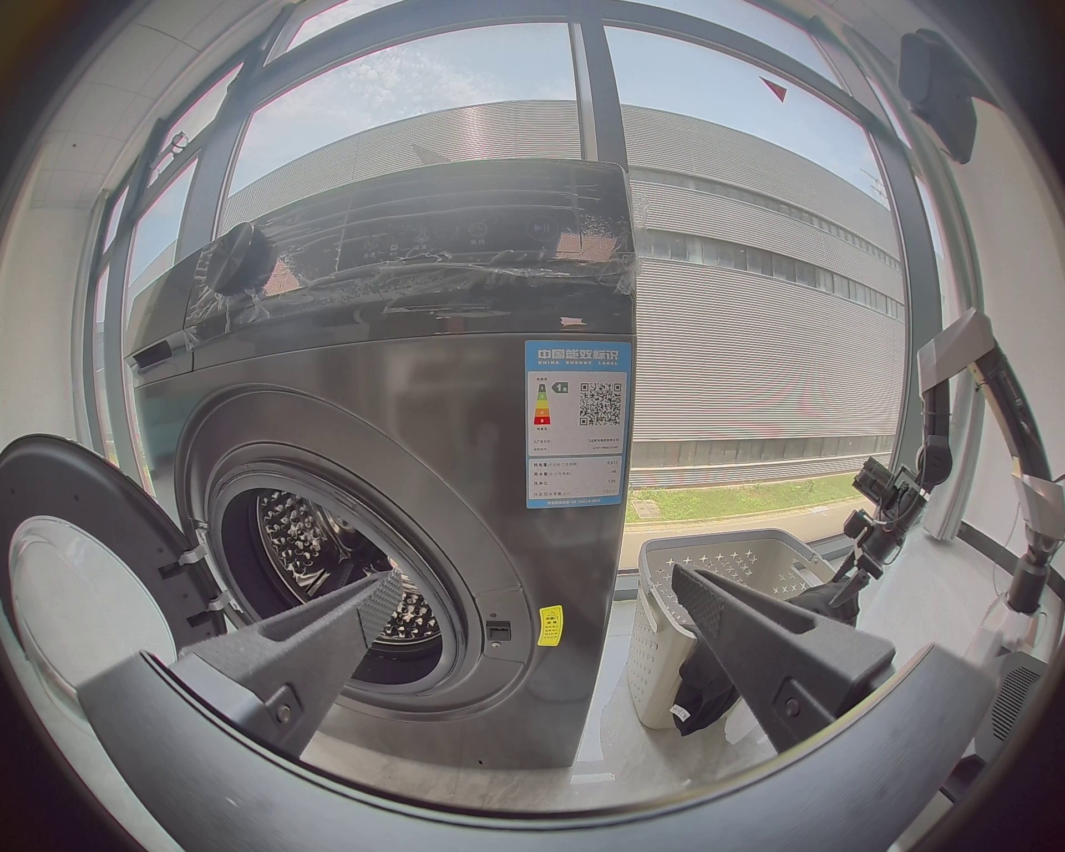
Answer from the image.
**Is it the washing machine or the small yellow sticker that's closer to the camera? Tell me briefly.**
The closer one is the washing machine.

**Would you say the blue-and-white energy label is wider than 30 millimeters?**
Yes.

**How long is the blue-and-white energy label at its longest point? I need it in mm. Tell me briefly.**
109 millimeters.

